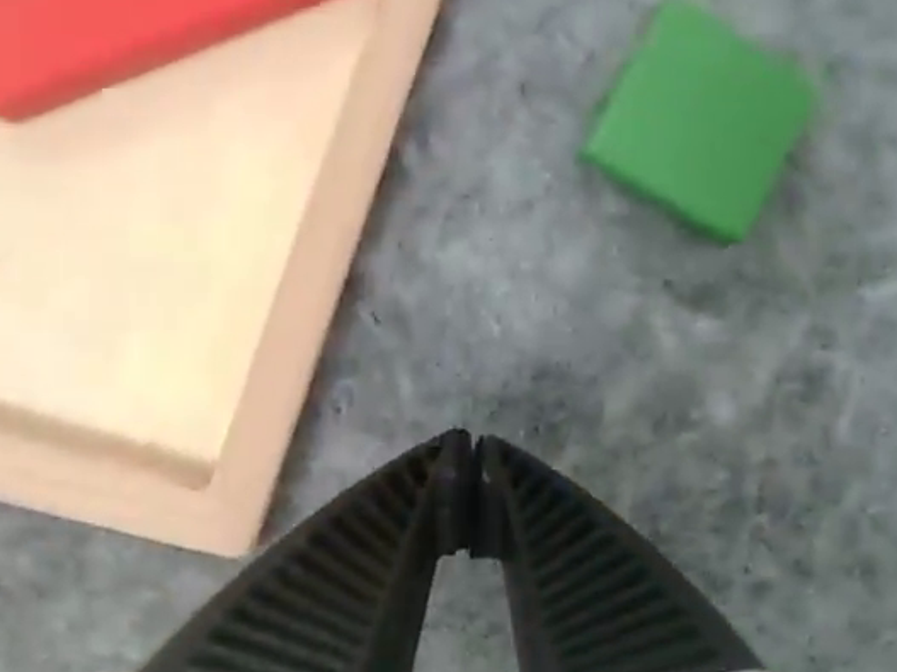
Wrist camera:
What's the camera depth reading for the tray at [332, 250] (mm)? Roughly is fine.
137 millimetres
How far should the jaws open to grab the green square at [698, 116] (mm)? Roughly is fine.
36 millimetres
